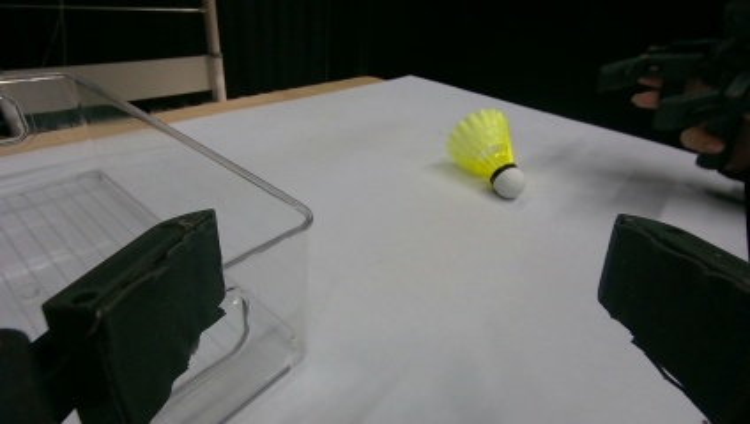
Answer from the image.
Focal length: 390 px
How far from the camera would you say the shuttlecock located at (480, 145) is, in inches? Around 13.8 inches.
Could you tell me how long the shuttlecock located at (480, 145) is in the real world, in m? About 0.074 meters, I think.
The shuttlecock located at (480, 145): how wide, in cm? Approximately 5.0 centimeters.
